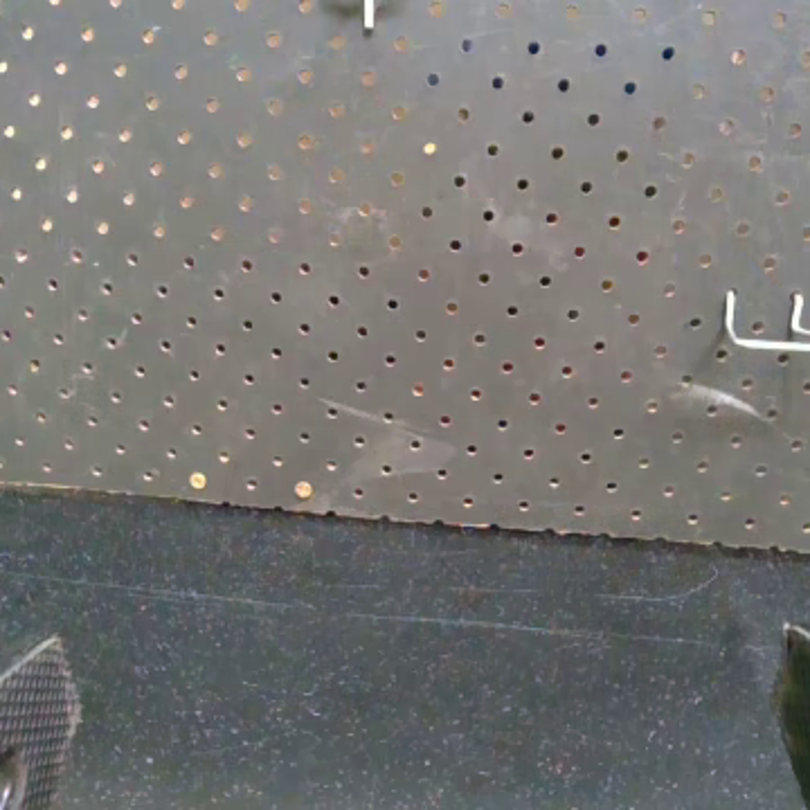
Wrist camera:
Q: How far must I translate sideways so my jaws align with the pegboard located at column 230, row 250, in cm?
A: Roughly 9.4 centimetres left for the pegboard located at column 230, row 250.
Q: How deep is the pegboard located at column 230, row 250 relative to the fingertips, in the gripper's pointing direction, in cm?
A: It's 24.2 centimetres.
